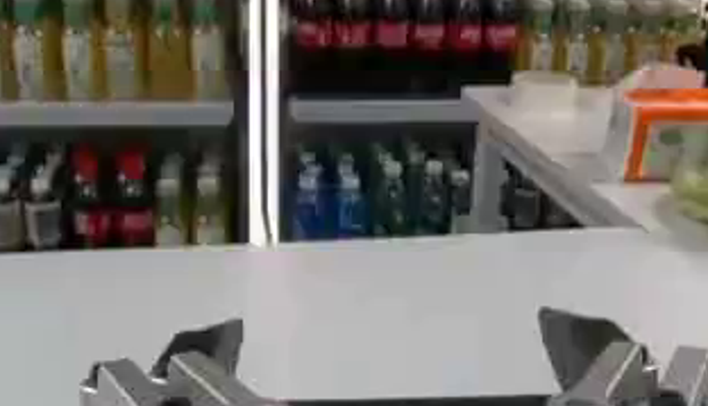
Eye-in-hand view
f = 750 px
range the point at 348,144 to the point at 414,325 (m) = 1.078
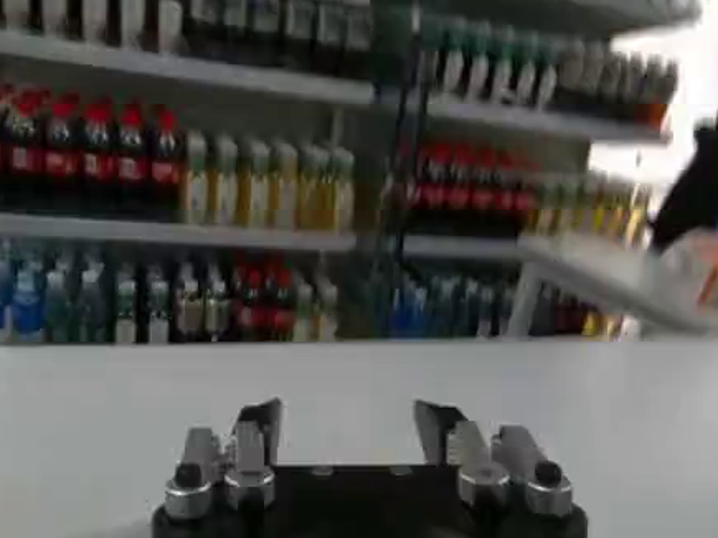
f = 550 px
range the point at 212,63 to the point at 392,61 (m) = 0.406
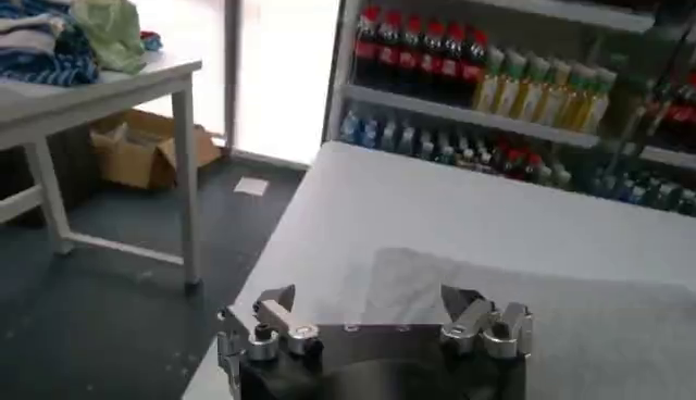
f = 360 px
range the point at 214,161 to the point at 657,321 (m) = 2.122
